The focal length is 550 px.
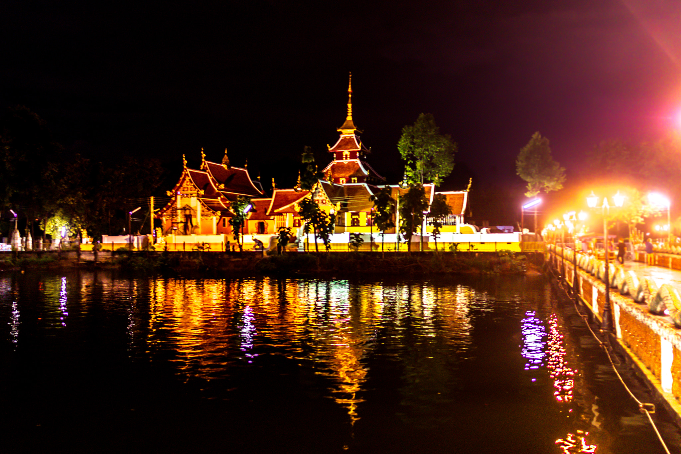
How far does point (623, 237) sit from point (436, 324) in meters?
65.3

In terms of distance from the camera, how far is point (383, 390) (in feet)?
37.4

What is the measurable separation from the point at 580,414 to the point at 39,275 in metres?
47.8

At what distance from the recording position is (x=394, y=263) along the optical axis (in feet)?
144

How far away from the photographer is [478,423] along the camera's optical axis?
9352mm

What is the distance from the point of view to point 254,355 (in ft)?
48.7

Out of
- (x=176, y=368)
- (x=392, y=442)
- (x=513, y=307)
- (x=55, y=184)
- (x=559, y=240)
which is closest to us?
(x=392, y=442)

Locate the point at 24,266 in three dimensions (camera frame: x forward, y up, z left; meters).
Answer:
(52.41, -3.79, 29.98)

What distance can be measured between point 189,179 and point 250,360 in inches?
2255

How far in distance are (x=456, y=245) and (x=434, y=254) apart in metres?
2.46

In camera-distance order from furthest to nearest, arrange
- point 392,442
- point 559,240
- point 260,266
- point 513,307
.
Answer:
point 559,240, point 260,266, point 513,307, point 392,442

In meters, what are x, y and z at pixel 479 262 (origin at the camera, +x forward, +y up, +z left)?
(42.34, -2.76, -10.65)

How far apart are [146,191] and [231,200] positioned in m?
10.9

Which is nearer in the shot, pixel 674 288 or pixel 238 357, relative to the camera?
pixel 674 288

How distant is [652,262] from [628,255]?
6896 mm

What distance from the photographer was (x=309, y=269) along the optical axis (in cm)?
4506

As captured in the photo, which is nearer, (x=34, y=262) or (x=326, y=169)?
(x=34, y=262)

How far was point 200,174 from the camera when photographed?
2788 inches

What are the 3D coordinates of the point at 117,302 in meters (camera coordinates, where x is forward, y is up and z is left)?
(27.53, -3.75, 11.11)

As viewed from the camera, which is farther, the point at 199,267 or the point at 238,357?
the point at 199,267

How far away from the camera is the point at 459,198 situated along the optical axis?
61.2 metres

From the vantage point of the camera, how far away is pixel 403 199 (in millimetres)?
47750

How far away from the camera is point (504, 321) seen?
65.3 ft
